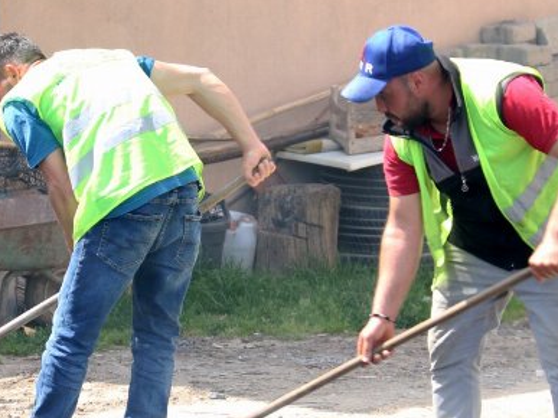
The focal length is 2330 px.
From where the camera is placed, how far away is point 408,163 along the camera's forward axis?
7.11 meters

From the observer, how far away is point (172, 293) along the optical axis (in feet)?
25.0

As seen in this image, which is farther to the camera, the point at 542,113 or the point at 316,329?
the point at 316,329

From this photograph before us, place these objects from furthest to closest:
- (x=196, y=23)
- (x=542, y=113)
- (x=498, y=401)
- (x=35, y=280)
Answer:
(x=196, y=23) → (x=35, y=280) → (x=498, y=401) → (x=542, y=113)

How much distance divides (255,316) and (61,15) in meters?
2.35

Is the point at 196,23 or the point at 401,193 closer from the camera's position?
the point at 401,193

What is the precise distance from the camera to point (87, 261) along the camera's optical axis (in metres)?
7.28

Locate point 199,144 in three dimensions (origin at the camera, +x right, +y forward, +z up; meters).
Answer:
(-0.50, 14.65, 0.40)

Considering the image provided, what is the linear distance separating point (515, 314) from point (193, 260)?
601 centimetres

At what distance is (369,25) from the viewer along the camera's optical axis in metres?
16.1

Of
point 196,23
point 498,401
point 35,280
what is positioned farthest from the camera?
point 196,23

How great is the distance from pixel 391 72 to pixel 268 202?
8.15 m

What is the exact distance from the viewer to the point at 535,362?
11909 mm

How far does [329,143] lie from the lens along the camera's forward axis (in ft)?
49.9

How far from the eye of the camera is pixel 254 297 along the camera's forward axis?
44.2 ft

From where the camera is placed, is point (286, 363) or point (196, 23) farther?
point (196, 23)

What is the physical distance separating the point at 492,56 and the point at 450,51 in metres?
0.39

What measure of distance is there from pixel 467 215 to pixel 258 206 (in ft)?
25.8

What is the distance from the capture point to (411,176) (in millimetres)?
7159

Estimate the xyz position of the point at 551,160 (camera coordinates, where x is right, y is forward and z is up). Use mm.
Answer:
(788, 6777, 140)

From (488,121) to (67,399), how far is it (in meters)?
1.66

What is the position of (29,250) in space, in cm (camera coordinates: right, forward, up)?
(-127, 1181, -21)

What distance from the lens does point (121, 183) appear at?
7216mm
